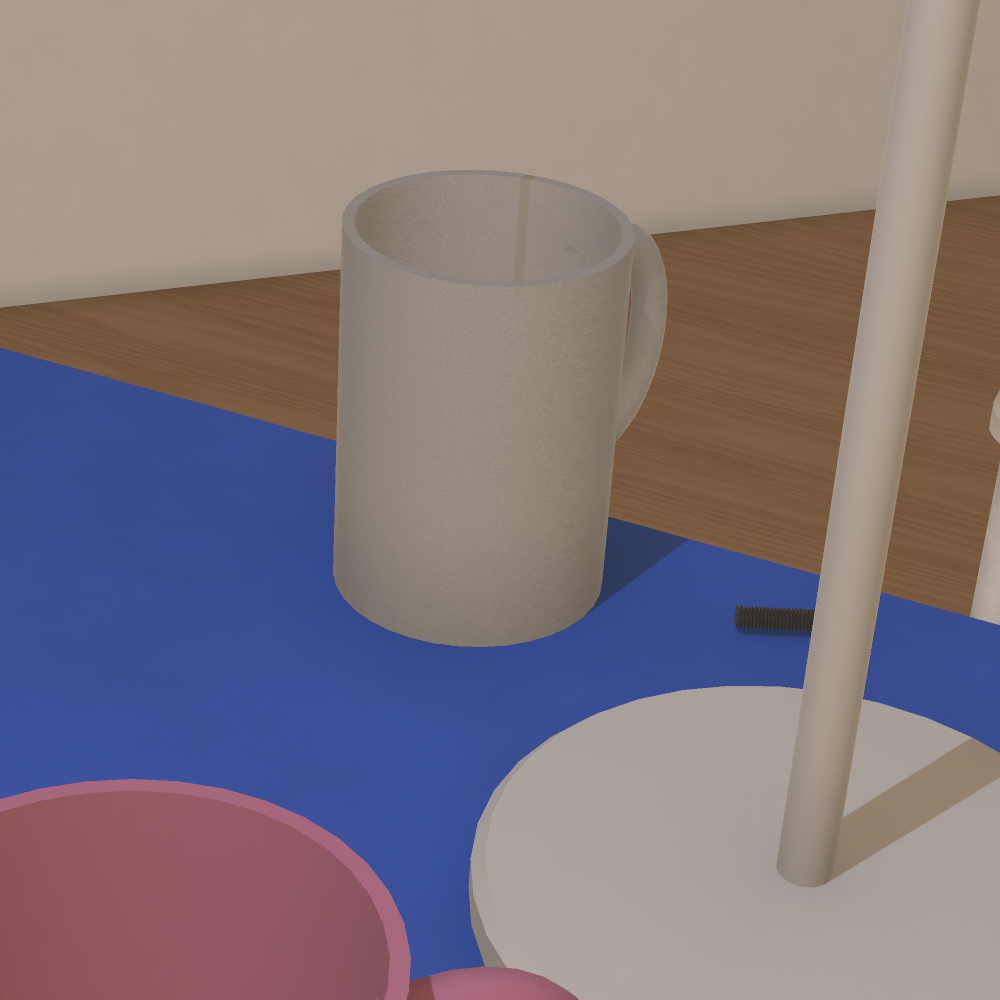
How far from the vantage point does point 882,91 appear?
3.188 m

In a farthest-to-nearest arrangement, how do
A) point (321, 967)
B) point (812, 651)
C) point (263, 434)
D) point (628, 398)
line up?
point (263, 434) > point (628, 398) > point (812, 651) > point (321, 967)

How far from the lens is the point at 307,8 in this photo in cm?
279.6

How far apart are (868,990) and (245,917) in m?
0.149

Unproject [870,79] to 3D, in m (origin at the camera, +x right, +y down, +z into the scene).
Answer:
(0.520, -0.590, 3.171)

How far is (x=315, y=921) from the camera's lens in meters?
0.352

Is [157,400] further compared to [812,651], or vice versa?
[157,400]

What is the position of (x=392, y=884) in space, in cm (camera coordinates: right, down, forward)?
(-2.3, 8.4, 49.2)

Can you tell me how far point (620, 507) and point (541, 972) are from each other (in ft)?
6.708

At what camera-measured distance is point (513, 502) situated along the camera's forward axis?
1.821ft

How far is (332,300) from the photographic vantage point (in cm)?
290.8

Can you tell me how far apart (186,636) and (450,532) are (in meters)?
0.073

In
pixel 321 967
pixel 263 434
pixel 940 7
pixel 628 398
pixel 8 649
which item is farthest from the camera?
pixel 263 434

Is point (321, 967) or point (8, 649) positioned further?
point (8, 649)

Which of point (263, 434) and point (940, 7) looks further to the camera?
point (263, 434)

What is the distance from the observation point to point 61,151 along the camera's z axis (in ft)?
9.068

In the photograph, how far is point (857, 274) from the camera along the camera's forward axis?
307.8 centimetres

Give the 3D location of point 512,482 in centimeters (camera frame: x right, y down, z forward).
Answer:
(0.3, -0.4, 55.2)

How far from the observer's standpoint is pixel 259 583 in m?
0.595

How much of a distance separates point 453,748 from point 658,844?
69 millimetres

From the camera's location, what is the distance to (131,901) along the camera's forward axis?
14.29 inches

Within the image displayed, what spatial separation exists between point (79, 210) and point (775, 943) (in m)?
2.461

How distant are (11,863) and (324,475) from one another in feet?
0.995
